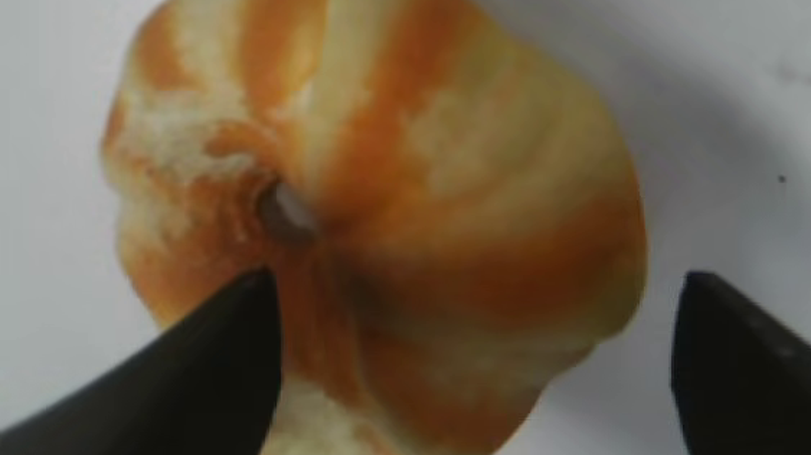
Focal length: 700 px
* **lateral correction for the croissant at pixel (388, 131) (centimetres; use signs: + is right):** -1.4
